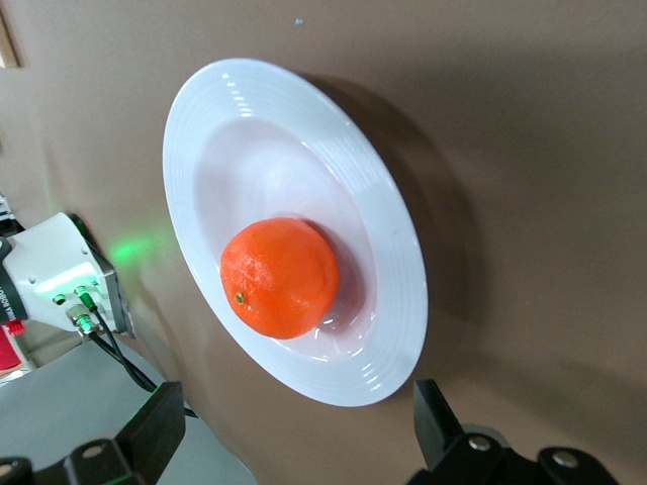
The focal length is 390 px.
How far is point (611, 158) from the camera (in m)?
0.136
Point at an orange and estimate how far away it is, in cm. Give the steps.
Position in the image: (280, 276)
Opposite edges: (238, 234), (322, 318)
Size in the image = √((322 - 238)² + (318 - 234)²) = 119 px
Actual size ≈ 7.1 cm
Distance from the camera = focal length · actual size / size in the image = 390 · 7.1 / 119 = 23.3 cm
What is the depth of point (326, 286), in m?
0.226
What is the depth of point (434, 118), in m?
0.174
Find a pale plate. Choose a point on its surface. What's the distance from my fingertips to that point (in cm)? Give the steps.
Where the fingertips would meet: at (300, 386), depth ≈ 16.4 cm
Pale plate: at (395, 262), depth ≈ 18.0 cm
Ahead = object depth - fingertip depth = 18.0 - 16.4 = 1.6 cm
Right of the fingertips ≈ 4.3 cm
Down from the fingertips ≈ -5.1 cm
Total distance = √(ahead² + right² + down²) = √(1.6² + 4.3² + (-5.1)²) = 6.9 cm
